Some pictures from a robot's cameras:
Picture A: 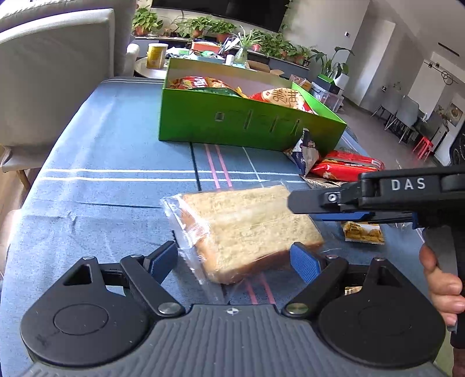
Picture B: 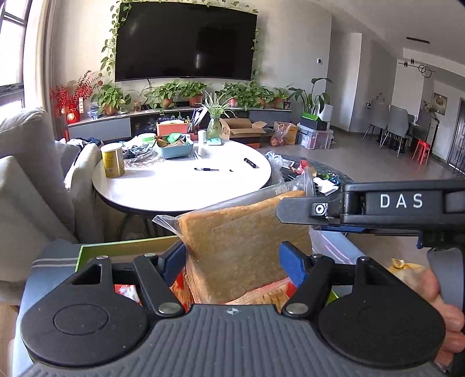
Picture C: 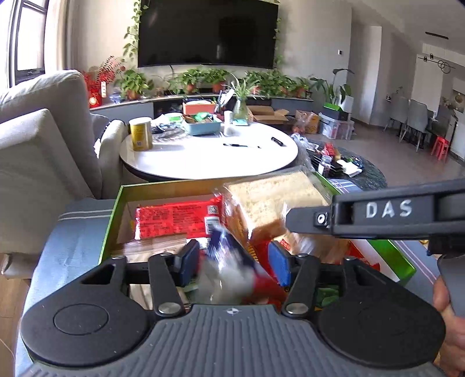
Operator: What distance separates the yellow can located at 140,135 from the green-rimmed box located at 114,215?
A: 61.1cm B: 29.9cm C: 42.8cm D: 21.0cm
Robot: A
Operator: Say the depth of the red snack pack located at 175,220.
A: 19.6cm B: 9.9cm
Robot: A
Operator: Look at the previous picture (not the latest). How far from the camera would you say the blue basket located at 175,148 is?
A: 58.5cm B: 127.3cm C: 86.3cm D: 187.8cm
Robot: C
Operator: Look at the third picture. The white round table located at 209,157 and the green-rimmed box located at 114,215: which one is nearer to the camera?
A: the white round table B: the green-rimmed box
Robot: B
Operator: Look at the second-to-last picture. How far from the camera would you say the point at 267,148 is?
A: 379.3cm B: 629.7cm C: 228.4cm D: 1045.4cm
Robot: C
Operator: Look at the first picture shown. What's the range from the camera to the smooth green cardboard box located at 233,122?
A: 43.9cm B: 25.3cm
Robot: B
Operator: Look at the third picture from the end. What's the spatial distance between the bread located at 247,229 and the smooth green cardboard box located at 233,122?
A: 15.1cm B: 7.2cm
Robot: A
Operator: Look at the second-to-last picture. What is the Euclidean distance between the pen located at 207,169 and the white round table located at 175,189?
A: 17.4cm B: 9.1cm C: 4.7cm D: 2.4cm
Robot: A
